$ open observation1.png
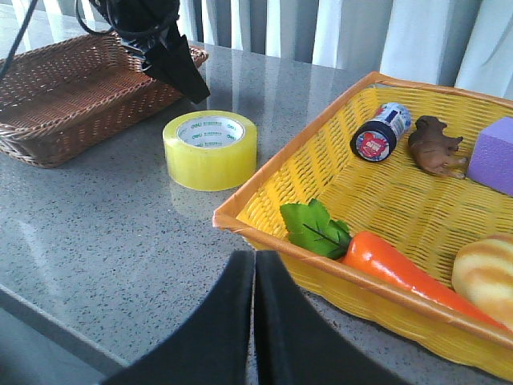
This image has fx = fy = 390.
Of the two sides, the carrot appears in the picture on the right.
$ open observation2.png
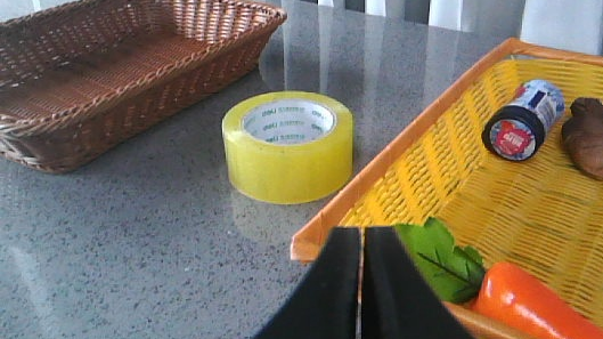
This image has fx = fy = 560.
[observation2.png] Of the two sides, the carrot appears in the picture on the right.
